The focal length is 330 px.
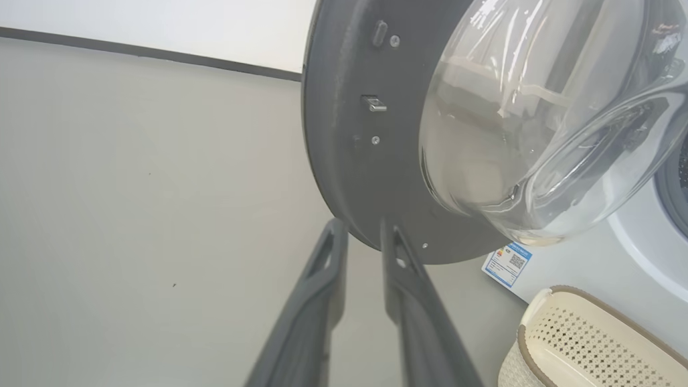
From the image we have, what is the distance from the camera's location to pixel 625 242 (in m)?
0.47

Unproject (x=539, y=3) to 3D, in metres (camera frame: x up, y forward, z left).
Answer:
(0.132, 0.203, -0.136)

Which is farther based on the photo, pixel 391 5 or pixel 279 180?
pixel 279 180

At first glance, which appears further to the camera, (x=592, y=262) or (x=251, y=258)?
(x=251, y=258)

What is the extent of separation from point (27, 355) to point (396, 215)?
58.6 cm

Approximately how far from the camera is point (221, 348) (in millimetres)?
548

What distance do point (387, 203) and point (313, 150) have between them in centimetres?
8.4

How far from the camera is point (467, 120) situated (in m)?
0.24

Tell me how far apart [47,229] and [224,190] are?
34.5 centimetres

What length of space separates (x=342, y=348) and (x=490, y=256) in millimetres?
344

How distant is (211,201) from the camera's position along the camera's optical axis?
0.80 m

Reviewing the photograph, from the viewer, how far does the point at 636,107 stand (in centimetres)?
23.4

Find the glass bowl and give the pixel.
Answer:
(561,87)

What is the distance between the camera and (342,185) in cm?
26.6

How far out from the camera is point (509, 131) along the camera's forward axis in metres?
0.23

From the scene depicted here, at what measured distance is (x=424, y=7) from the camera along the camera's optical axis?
7.87 inches

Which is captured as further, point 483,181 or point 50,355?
point 50,355

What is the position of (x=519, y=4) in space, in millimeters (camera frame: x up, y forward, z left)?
(132, 206, -123)
